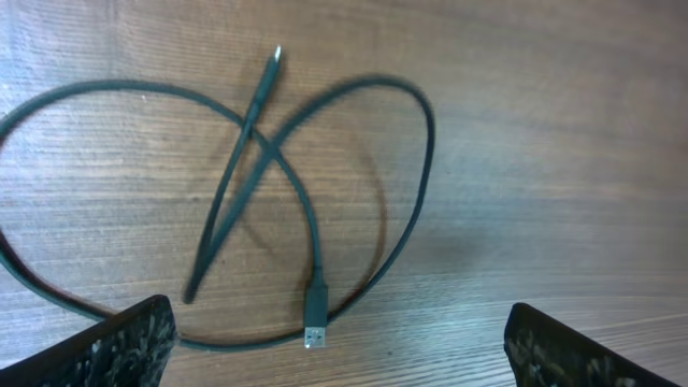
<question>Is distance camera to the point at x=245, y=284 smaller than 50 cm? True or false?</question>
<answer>true</answer>
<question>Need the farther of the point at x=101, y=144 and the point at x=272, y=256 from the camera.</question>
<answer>the point at x=272, y=256</answer>
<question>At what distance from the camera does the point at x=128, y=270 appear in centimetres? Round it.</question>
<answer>~18 cm</answer>
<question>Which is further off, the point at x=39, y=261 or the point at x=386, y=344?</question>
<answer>the point at x=386, y=344</answer>
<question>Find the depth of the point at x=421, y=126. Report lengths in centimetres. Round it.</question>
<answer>~22 cm</answer>
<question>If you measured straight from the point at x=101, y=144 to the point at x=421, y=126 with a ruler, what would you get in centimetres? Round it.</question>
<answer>~18 cm</answer>
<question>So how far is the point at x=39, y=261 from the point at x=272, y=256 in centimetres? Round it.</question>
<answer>~11 cm</answer>
